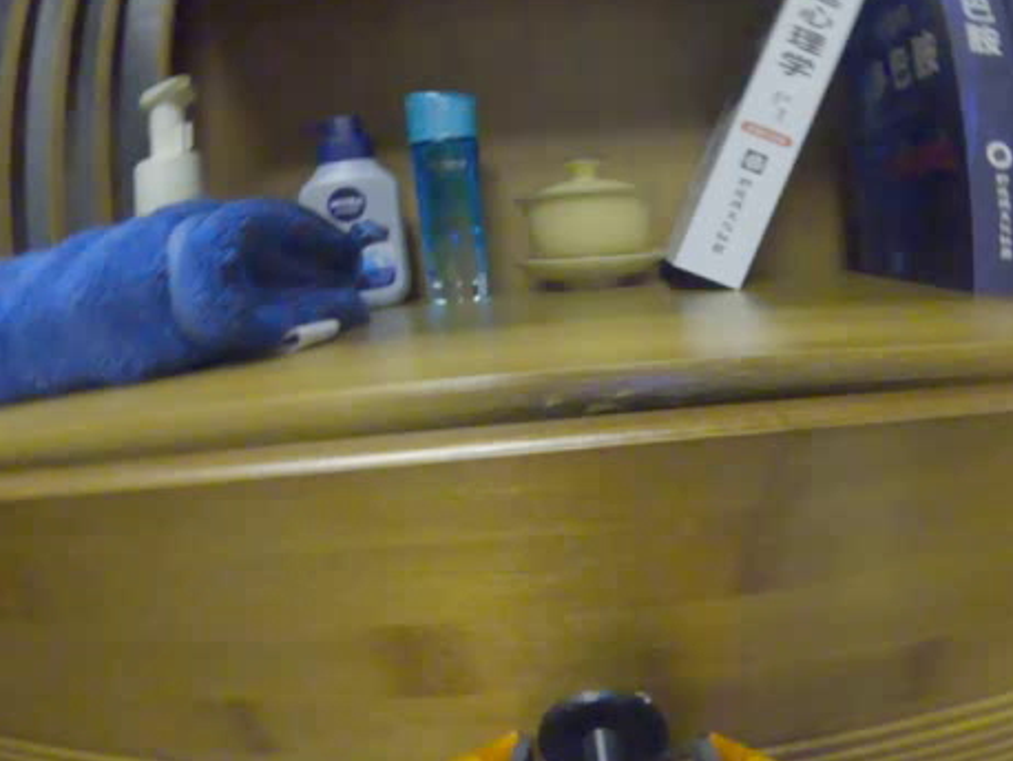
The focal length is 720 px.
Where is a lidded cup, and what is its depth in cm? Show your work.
Pixel: (589, 224)
Endpoints: (526, 228), (650, 218)
Apparent span = sqrt((650 - 526)^2 + (228 - 218)^2) = 124 px
Physical span ≈ 6.6 cm
Depth = focal length * physical span / apparent span = 720 * 6.6 / 124 = 38.3 cm
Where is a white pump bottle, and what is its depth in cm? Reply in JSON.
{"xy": [166, 149], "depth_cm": 31.9}
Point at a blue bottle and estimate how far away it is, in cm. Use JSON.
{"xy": [445, 193], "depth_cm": 36.7}
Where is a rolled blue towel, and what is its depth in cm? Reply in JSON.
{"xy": [124, 297], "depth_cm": 17.6}
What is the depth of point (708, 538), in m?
0.14
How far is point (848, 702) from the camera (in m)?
0.15
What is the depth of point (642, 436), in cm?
13.4
